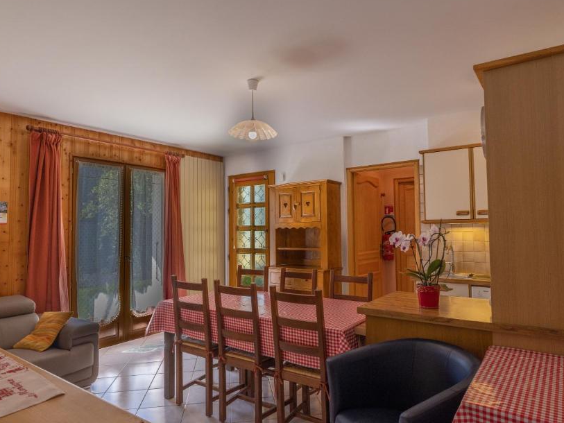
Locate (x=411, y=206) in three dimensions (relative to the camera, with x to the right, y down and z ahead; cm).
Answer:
(205, -7, 592)

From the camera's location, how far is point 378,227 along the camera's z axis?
5.62 metres

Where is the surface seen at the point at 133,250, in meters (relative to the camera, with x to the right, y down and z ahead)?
(-1.86, 0.50, 4.77)

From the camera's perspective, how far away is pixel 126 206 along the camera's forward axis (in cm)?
471

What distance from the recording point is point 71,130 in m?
4.25

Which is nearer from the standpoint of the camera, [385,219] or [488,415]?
[488,415]

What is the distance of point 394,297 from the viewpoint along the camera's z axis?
2.28 m

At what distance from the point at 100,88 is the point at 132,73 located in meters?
0.47

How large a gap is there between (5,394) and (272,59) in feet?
7.88

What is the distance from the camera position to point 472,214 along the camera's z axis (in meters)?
3.58

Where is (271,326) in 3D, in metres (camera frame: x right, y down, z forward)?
(-0.07, 0.75, 2.44)

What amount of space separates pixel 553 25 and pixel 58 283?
466 centimetres

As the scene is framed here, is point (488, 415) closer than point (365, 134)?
Yes

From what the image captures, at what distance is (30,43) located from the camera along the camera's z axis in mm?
2459

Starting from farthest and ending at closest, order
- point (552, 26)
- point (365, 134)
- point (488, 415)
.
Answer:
point (365, 134) → point (552, 26) → point (488, 415)

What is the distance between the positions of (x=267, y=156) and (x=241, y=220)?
3.47 feet

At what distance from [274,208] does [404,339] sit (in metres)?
3.39

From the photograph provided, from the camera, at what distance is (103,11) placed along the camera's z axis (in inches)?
82.9

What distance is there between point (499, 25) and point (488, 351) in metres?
1.88

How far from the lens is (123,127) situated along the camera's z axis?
4.35 meters

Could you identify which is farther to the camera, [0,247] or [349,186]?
[349,186]

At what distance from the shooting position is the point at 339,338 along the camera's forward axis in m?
2.11

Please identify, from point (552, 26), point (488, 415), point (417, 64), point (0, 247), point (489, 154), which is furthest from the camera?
point (0, 247)
